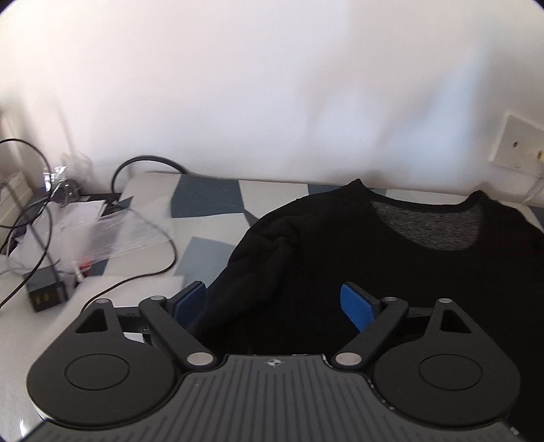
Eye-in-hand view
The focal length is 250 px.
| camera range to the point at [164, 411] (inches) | 1.5 |
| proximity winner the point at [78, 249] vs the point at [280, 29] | point at [280, 29] |
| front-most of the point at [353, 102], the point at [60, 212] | point at [353, 102] |
